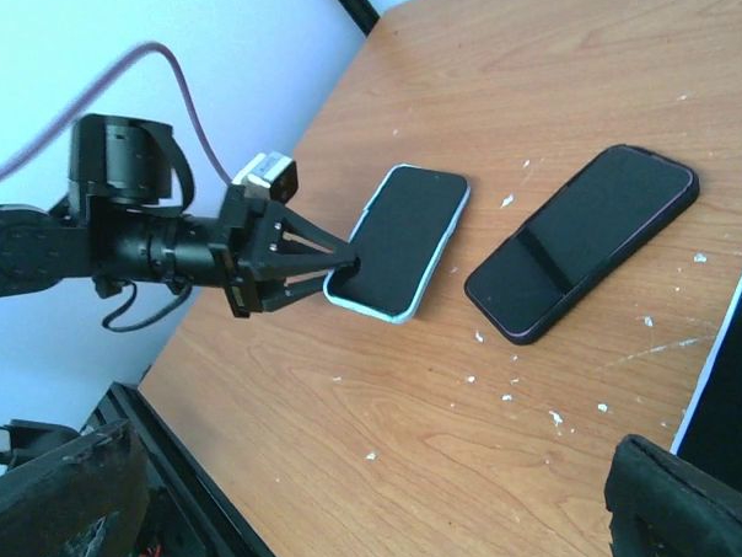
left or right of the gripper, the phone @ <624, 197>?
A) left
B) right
B)
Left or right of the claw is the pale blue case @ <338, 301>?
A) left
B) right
A)
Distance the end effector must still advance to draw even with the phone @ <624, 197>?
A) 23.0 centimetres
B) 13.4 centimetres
A)
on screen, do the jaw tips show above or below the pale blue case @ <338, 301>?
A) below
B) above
A)
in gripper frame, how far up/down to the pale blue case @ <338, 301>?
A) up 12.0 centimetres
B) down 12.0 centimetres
B)
